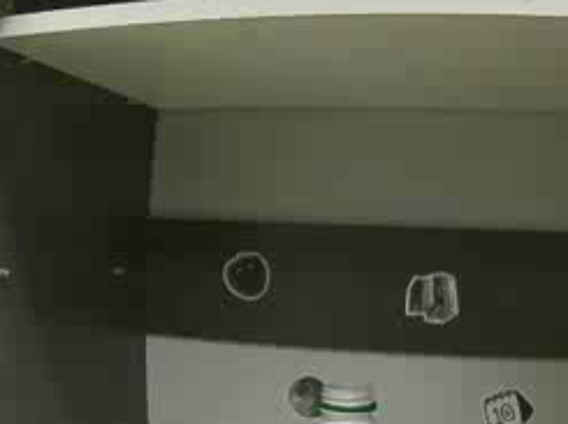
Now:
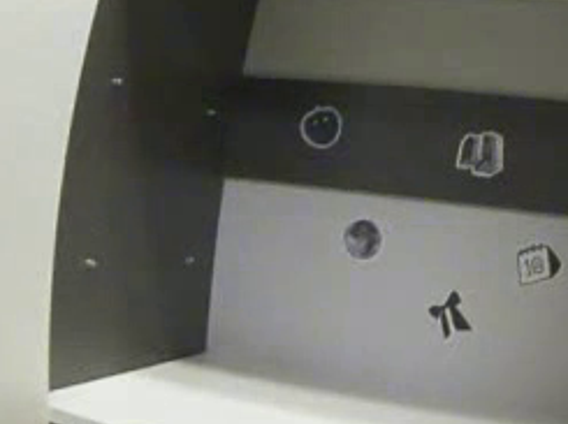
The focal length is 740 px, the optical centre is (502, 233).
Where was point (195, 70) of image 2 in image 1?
[93, 221]
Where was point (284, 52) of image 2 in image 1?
[193, 190]
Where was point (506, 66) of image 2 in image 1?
[451, 191]
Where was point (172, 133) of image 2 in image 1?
[78, 304]
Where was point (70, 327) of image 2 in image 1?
out of view
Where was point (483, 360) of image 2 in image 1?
out of view
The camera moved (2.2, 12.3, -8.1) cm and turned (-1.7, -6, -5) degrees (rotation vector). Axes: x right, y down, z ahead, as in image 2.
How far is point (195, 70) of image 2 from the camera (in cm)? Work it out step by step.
Same point in image 1: (93, 221)
Lens distortion: too large to triangulate
Depth ≈ 63.6 cm
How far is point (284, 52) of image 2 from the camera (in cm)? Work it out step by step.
Same point in image 1: (193, 190)
Lens distortion: too large to triangulate
Depth ≈ 71.7 cm
